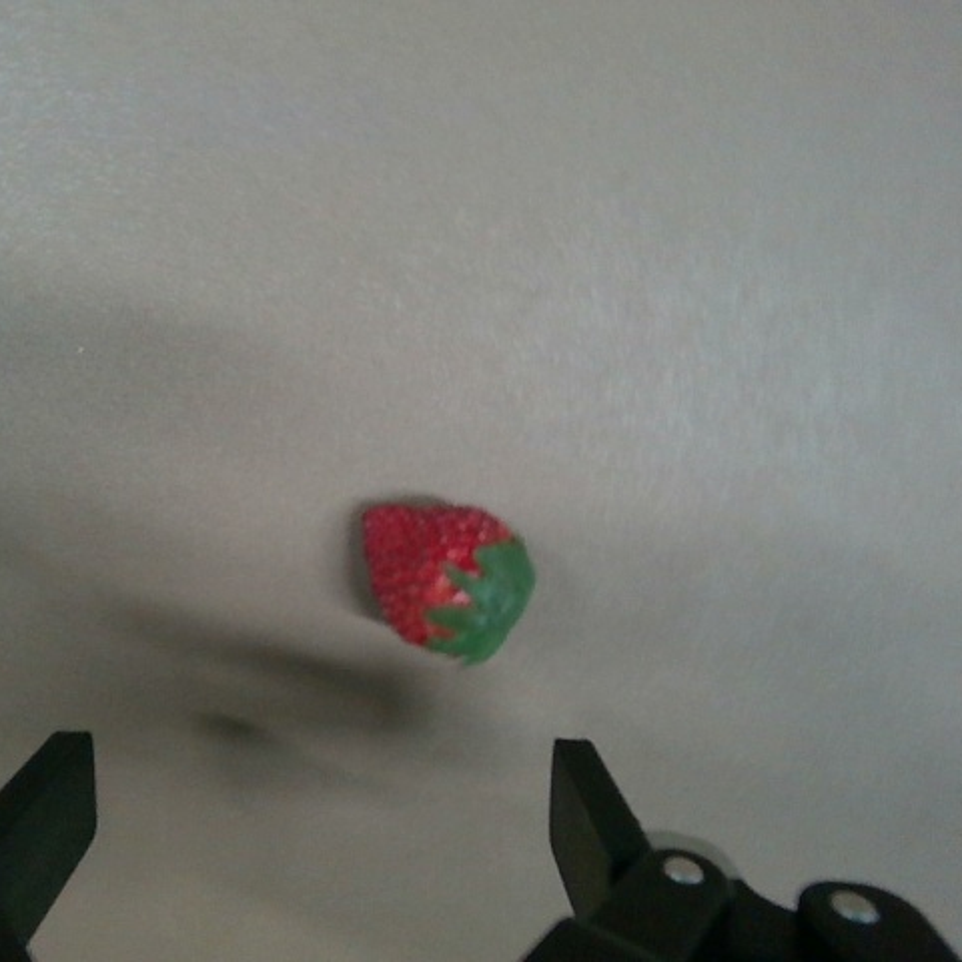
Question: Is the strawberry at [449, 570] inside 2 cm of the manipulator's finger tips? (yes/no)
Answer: No

